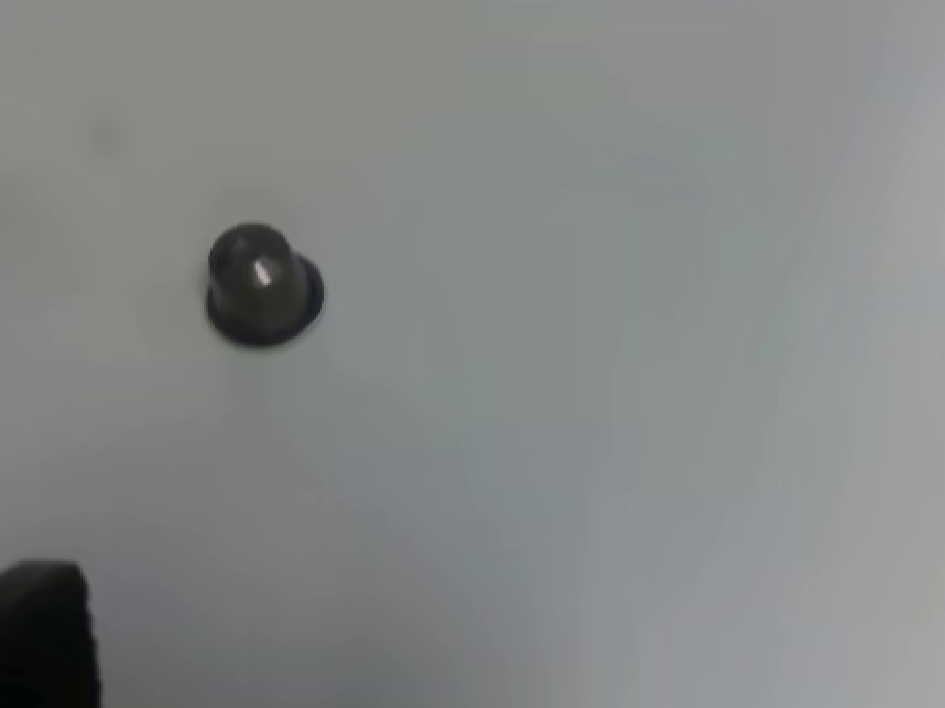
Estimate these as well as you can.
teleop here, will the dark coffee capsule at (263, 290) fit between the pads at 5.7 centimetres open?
yes
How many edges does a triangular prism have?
A triangular prism has nine edges.
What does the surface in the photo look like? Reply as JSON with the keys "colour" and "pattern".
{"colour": "pale grey", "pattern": "plain"}
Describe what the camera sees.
A small, dark, shiny object shaped like a coffee capsule sits on a plain pale grey surface. A black shape, probably part of the gripper, pokes in at the lower left corner. The rest of the view is empty and a little blurry.
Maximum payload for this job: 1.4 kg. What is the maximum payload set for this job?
1.4 kg
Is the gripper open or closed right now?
It can't be told from this view, as only a black shape at the lower left corner might be part of it.
